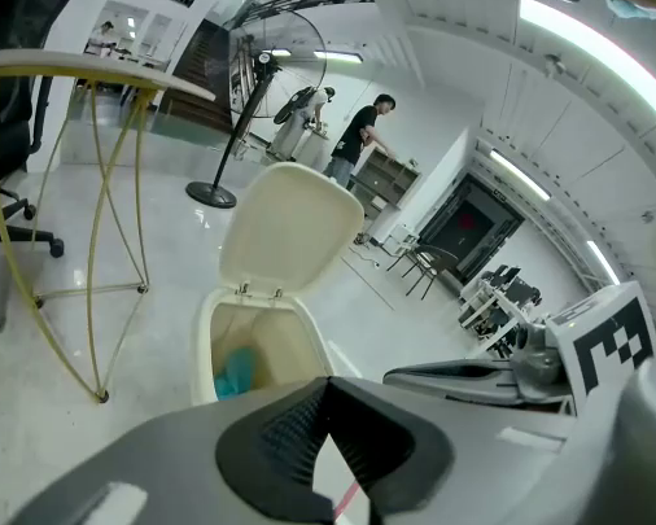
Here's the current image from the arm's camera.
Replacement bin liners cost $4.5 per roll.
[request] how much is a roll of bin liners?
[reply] $4.5
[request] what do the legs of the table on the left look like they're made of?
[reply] yellow or gold-painted metal
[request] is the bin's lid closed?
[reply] No, the lid is standing open.
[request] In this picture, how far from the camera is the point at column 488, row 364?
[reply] In camera coordinates, the point at column 488, row 364 has a depth of 0.12 m.
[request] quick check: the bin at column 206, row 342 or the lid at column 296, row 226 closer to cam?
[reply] Between the lid at column 296, row 226 and the bin at column 206, row 342, the nearer to the camera turns out to be the bin.
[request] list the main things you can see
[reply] open bin, table, standing fan, chairs, two people, shelves, ceiling lights, gripper
